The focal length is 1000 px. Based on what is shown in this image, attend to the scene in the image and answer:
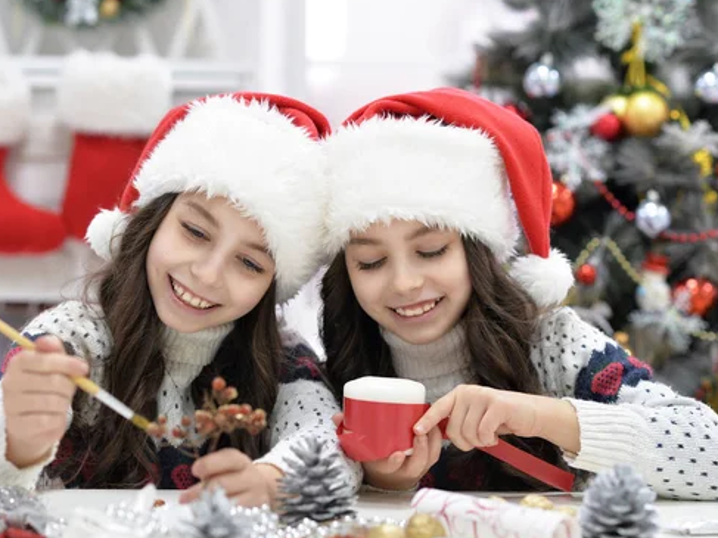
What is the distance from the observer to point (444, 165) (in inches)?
48.3

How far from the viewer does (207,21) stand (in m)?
2.95

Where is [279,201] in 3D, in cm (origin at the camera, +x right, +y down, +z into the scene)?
(-9, -8, 119)

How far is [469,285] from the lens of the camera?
4.19 feet

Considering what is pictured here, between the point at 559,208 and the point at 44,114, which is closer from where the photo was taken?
the point at 559,208

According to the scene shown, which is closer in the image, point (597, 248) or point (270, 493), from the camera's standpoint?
point (270, 493)

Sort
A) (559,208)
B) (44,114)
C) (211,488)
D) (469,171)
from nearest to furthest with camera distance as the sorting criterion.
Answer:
(211,488), (469,171), (559,208), (44,114)

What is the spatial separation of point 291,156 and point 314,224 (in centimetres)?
9

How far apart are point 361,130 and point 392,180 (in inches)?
3.4

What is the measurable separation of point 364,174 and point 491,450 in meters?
0.36

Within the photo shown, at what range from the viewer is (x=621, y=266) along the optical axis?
231 cm

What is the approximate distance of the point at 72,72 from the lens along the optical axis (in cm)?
253

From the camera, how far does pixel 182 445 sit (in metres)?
1.26

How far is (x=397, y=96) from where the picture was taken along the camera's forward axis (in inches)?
51.3

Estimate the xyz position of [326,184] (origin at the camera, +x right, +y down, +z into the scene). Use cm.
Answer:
(-4, -11, 126)

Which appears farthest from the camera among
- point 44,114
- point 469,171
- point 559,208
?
point 44,114

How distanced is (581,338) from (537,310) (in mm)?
73

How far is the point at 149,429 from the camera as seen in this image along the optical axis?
2.60 ft

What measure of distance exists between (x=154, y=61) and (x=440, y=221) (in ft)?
5.18

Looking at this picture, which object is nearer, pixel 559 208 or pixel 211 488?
pixel 211 488

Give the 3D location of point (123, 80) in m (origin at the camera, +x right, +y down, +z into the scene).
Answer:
(-0.59, -0.47, 2.51)

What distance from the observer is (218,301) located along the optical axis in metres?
1.20

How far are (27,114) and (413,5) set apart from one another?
46.1 inches
